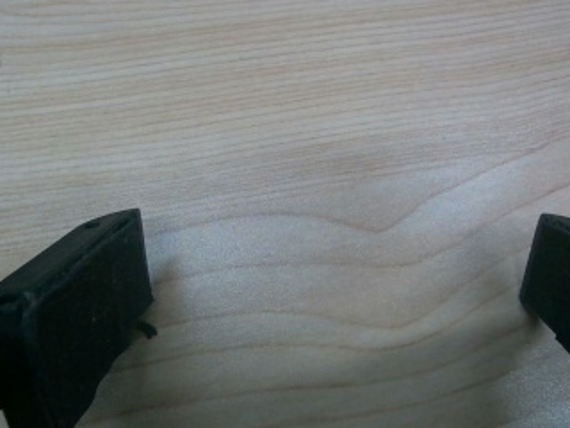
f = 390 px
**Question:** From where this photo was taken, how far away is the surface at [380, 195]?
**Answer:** 4.1 inches

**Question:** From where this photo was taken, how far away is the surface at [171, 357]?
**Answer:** 3.5 inches

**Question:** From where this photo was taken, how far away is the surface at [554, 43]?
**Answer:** 4.9 inches

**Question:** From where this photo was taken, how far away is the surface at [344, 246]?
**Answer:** 3.9 inches

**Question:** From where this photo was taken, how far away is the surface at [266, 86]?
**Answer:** 4.7 inches

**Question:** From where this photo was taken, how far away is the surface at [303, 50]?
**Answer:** 4.9 inches

